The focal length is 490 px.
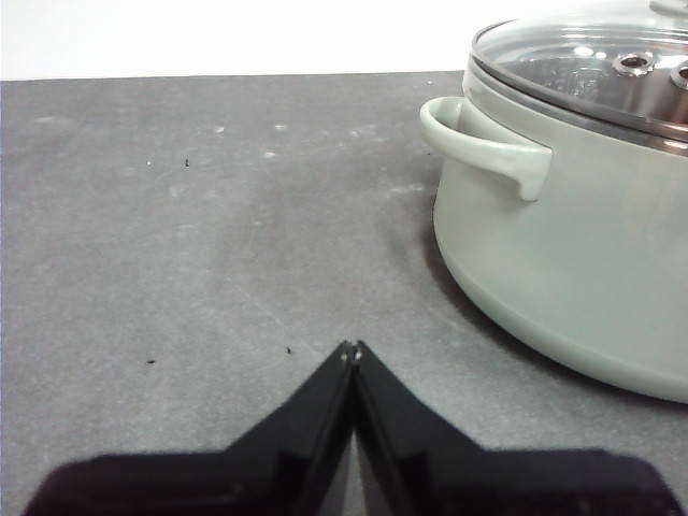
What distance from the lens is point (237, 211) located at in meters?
0.39

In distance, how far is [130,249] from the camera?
0.34 m

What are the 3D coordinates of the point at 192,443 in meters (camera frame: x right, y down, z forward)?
(-0.072, 0.084, 0.222)

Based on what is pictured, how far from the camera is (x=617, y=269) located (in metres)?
0.20

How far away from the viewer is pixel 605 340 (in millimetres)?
220

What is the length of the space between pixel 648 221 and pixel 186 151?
0.41 metres

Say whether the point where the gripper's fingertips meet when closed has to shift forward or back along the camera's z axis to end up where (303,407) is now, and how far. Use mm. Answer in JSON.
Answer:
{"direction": "back", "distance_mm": 31}

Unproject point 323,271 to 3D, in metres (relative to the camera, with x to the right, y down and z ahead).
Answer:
(-0.020, 0.009, 0.329)

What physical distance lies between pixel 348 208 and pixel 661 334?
0.805ft

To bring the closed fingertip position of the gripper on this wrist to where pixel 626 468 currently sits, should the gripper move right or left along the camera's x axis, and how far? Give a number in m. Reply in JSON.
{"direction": "right", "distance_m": 0.030}

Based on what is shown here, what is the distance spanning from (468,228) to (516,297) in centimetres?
4.6

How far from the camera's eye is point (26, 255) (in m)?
0.33

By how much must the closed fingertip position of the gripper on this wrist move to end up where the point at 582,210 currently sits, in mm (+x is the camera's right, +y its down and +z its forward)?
(94, -50, 80)

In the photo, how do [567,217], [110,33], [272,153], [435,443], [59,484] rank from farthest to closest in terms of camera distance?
[110,33], [272,153], [567,217], [435,443], [59,484]

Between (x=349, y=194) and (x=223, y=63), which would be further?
(x=223, y=63)

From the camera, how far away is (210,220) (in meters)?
0.38

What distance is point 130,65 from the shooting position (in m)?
0.67

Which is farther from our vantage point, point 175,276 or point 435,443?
point 175,276

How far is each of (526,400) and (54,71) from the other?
2.350 ft

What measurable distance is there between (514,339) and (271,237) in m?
0.18

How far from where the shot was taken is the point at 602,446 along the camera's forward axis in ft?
0.75

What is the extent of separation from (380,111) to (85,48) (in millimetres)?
404

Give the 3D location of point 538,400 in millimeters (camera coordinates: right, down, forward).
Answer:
(94, 72, 249)

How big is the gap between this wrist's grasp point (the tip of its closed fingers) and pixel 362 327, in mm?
164

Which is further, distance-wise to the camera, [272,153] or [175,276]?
[272,153]

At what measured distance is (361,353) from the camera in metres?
0.12

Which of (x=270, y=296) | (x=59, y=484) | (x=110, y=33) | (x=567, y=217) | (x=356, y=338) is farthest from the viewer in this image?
(x=110, y=33)
